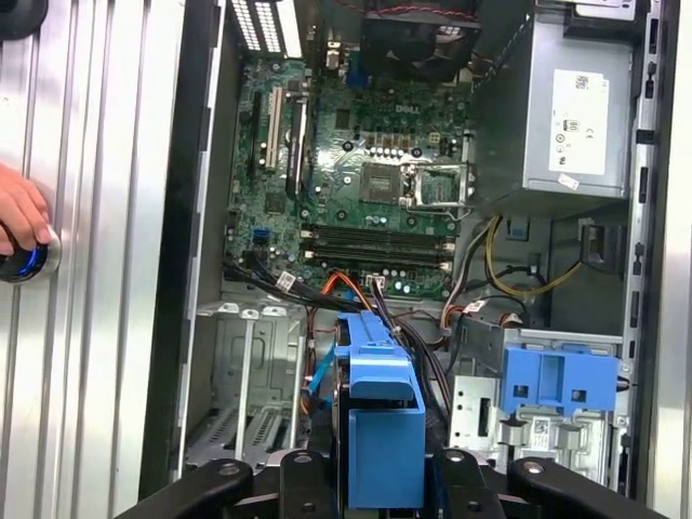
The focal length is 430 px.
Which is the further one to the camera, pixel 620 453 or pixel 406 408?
pixel 620 453

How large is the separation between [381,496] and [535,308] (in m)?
0.399

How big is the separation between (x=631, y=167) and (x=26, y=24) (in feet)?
2.034

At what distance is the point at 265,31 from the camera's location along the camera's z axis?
411 mm

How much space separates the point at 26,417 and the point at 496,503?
545 mm

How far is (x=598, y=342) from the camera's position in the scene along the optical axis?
311 mm

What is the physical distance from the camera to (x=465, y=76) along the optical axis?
0.434 meters

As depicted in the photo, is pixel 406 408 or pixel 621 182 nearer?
pixel 406 408

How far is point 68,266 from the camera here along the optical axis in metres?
0.470

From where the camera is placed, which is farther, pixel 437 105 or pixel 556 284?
pixel 437 105

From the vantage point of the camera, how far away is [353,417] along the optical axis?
0.384ft

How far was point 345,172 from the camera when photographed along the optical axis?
460 millimetres

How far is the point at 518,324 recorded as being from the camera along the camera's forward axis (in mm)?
393

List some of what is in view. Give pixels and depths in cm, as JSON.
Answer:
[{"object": "blue bracket", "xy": [378, 411], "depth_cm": 11.7}, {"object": "round blue-lit knob", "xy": [22, 262], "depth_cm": 43.2}]

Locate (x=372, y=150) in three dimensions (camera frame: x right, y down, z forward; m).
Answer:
(0.031, -0.120, 0.452)

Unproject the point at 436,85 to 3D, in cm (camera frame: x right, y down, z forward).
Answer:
(10.1, -19.3, 46.3)

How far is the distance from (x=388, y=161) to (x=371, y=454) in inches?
15.06

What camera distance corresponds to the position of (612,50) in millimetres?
324
